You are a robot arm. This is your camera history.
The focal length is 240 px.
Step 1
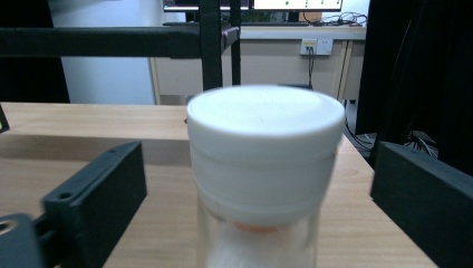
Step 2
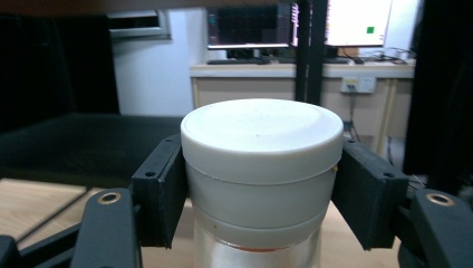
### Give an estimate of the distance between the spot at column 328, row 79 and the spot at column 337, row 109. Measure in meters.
0.17

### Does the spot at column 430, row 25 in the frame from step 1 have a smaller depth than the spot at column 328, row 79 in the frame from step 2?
Yep.

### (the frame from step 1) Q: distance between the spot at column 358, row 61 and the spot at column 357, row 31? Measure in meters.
0.16

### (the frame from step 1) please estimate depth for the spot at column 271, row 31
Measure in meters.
1.24

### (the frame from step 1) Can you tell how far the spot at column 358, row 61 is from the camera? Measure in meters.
1.29

